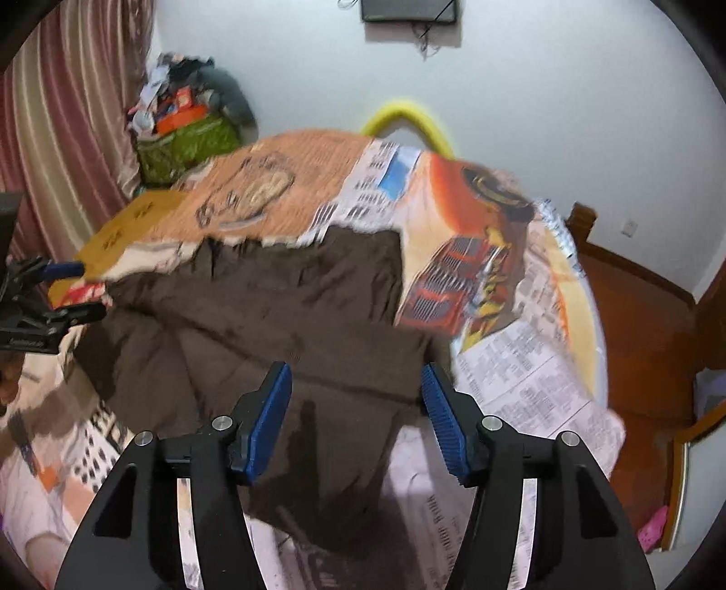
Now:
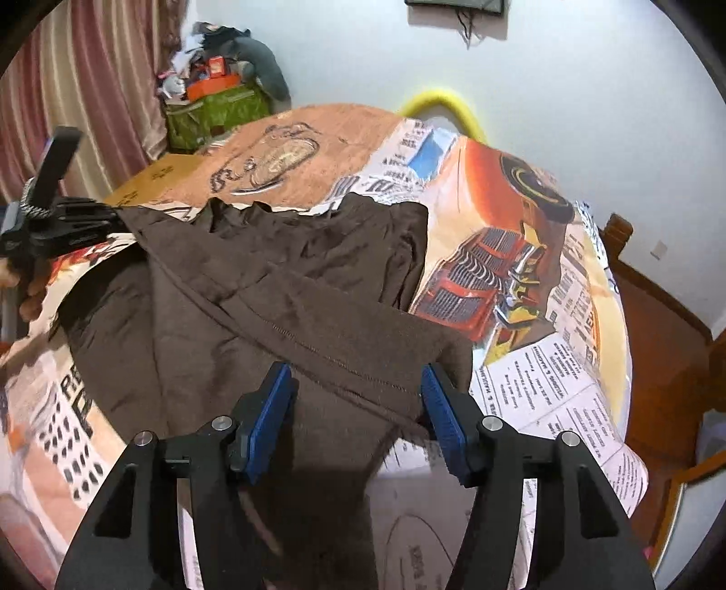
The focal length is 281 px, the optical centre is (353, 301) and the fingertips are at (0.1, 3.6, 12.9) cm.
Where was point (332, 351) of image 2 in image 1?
[336, 362]
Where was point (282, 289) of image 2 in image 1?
[290, 316]
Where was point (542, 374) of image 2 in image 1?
[510, 353]
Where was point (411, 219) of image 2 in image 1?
[388, 245]
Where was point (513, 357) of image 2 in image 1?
[484, 343]
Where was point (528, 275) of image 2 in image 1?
[495, 274]
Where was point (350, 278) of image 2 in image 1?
[343, 299]
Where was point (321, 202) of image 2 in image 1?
[306, 231]
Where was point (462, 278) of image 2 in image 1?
[436, 286]
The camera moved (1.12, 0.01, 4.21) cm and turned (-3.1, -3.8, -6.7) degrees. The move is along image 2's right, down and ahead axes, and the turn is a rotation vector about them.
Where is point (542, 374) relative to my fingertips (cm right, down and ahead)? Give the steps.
Same point in image 1: (510, 353)
Lens distortion: too large to triangulate
Estimated depth ≈ 13.8 cm
Right of the camera ≈ 11.4 cm
Down from the camera ≈ 4.4 cm
From the fingertips = (right, down, depth) - fingertips = (11.4, 4.4, 13.8) - (0.1, 3.6, 12.9) = (11.3, 0.8, 0.9) cm
Is that point where the fingertips would close? no
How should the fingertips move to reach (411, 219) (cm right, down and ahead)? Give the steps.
Same point in image 1: (388, 245)
Lens distortion: too large to triangulate
Estimated depth ≈ 19.6 cm
Right of the camera ≈ 4.2 cm
Down from the camera ≈ -6.0 cm
From the fingertips = (right, down, depth) - fingertips = (4.2, -6.0, 19.6) - (0.1, 3.6, 12.9) = (4.1, -9.6, 6.7) cm
Is that point where the fingertips would close? no
